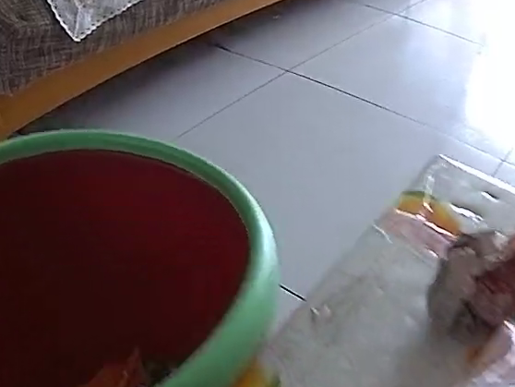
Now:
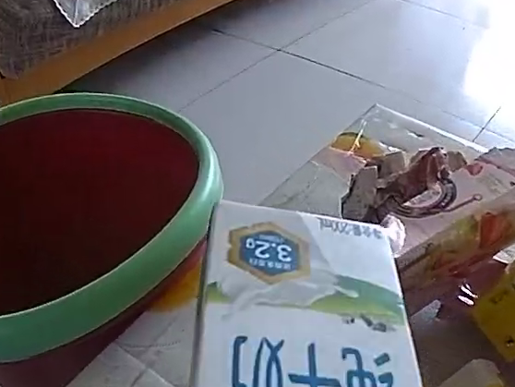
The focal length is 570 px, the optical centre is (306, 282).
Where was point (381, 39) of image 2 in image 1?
[394, 62]
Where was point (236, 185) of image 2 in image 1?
hidden
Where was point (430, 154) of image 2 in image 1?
out of view
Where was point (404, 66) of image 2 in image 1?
[419, 92]
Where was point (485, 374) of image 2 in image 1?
out of view
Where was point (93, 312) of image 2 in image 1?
out of view
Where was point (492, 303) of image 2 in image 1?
out of view
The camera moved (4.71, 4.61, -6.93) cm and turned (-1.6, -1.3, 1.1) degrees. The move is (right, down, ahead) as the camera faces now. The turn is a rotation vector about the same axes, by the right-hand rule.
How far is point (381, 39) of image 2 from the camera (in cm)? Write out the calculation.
Match in image 1: (394, 62)
Lens distortion: too large to triangulate
Estimated depth ≈ 151.6 cm
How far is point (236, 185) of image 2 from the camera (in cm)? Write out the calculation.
Match in image 1: hidden, so can't triangulate
Estimated depth ≈ 107.3 cm
